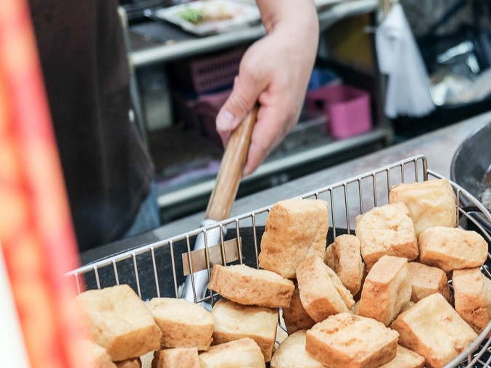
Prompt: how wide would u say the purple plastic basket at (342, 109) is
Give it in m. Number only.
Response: 0.16

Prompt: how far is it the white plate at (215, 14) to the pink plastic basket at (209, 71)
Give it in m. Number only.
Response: 0.14

